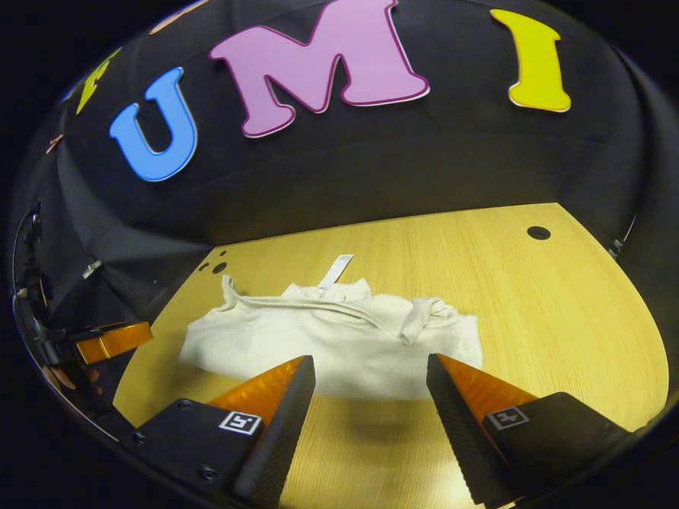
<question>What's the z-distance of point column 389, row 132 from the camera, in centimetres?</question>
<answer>42.8</answer>
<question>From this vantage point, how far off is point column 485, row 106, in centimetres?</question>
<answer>33.7</answer>
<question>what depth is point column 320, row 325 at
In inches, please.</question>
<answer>15.2</answer>
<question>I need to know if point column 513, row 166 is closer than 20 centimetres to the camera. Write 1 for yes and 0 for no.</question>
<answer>0</answer>
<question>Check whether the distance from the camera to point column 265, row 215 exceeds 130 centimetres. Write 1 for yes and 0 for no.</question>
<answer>0</answer>
